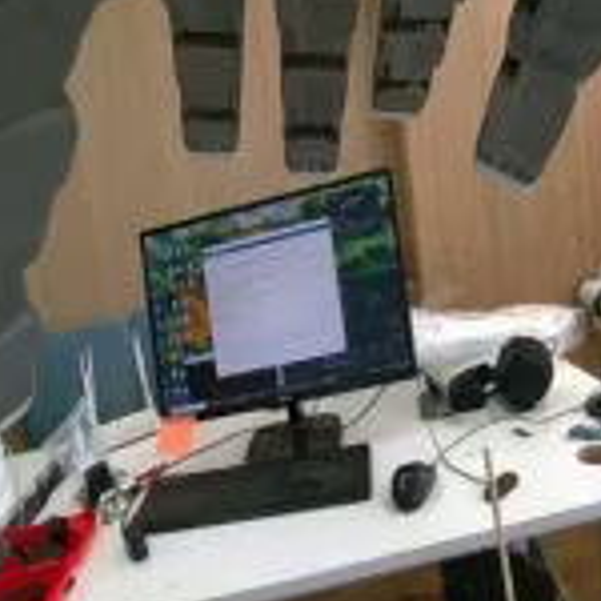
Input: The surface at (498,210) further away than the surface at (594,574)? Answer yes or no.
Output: Yes.
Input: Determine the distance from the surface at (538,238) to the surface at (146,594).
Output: My estimate is 225 cm.
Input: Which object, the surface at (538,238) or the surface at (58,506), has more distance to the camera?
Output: The surface at (538,238) is further.
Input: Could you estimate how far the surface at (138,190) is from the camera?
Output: Approximately 257 cm.
